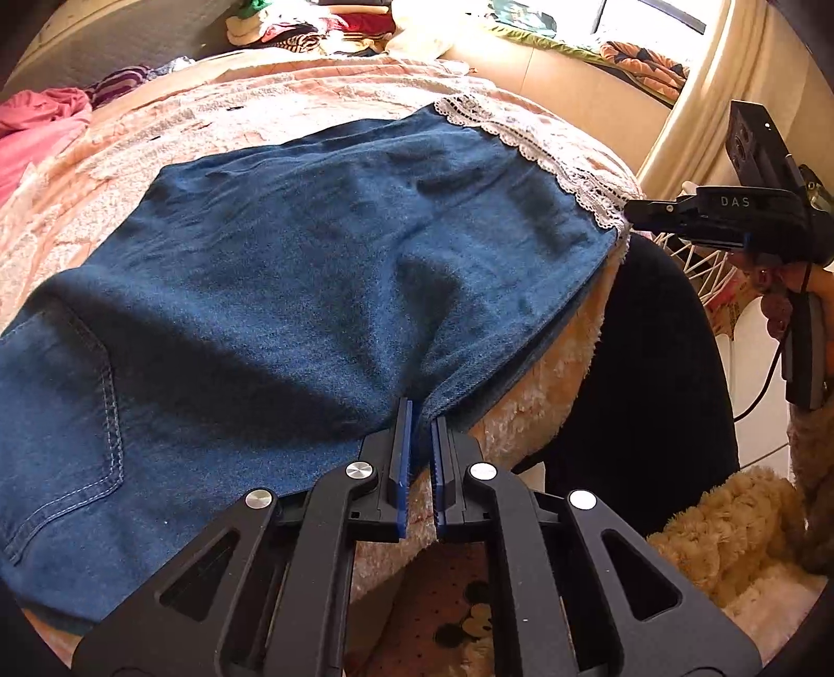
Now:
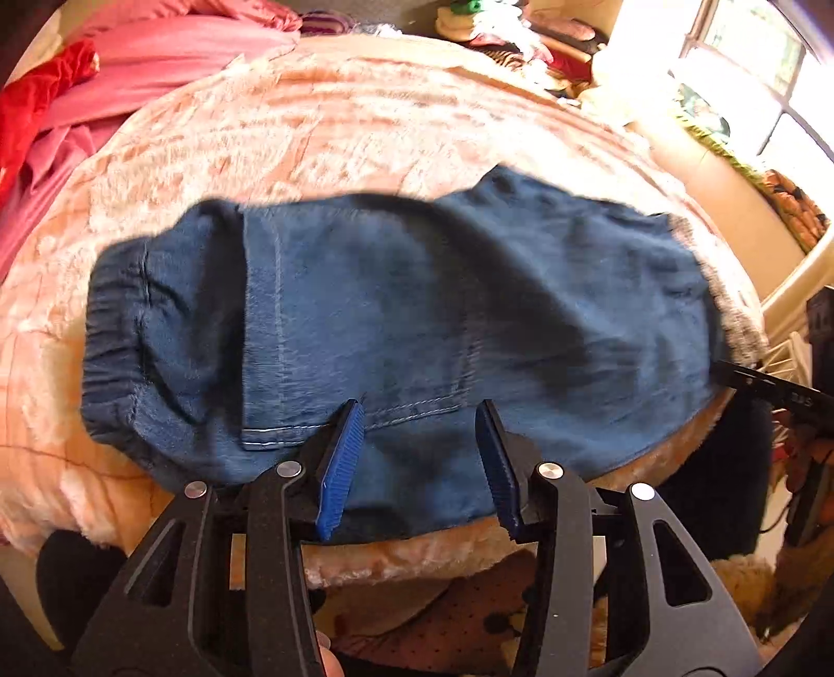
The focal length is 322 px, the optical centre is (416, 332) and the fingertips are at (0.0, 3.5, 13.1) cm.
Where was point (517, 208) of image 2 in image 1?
[174, 212]
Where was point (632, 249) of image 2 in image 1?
[336, 165]
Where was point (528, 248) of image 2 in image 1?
[155, 266]
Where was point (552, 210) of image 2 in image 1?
[220, 186]
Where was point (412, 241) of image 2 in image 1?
[46, 329]
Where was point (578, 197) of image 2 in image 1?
[281, 145]
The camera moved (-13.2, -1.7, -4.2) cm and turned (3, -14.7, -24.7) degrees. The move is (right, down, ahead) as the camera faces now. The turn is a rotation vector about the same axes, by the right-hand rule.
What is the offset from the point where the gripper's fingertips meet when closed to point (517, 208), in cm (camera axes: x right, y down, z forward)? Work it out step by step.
Match in image 1: (174, 212)
Lens distortion: too large to triangulate
Depth ≈ 20.0 cm
Right of the camera ≈ 6.9 cm
Down from the camera ≈ -8.4 cm
Offset = (right, down, depth) − fingertips = (6.9, -8.4, 20.0) − (0.0, 3.5, 13.1) = (6.9, -11.9, 6.9) cm
Is that point where the fingertips would close? no
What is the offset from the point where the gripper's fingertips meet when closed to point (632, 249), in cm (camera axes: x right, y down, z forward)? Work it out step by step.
Match in image 1: (336, 165)
Lens distortion: too large to triangulate
Depth ≈ 20.4 cm
Right of the camera ≈ 16.9 cm
Down from the camera ≈ -6.5 cm
Offset = (right, down, depth) − fingertips = (16.9, -6.5, 20.4) − (0.0, 3.5, 13.1) = (16.9, -10.0, 7.3) cm
Is that point where the fingertips would close? no
